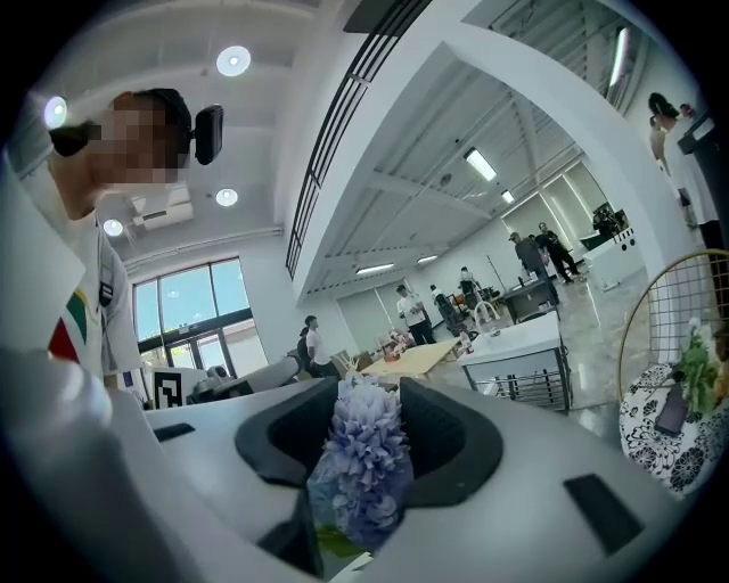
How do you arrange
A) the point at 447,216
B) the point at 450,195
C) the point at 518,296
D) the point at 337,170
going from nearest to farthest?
the point at 337,170, the point at 518,296, the point at 450,195, the point at 447,216

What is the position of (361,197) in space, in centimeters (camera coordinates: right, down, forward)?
(-7.2, -130.6, 219.8)

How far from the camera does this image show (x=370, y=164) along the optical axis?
143.4 cm

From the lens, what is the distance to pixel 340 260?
3613 mm

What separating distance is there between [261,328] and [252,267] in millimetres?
1808

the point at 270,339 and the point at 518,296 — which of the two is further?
the point at 270,339

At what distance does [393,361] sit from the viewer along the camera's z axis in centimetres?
222.4

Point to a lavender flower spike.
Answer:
(362, 467)

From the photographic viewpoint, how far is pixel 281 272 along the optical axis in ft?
15.83

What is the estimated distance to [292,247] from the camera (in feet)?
13.10

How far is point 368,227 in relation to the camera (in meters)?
2.99

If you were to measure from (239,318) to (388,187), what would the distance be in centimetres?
485.6

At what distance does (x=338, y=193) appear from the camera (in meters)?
1.72

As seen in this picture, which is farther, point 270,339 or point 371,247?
point 270,339

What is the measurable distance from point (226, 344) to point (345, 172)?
5.10m

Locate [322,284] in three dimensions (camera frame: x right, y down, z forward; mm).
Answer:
(-1256, -229, 4829)

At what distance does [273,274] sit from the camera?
470.1 centimetres

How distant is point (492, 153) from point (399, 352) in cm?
358.3
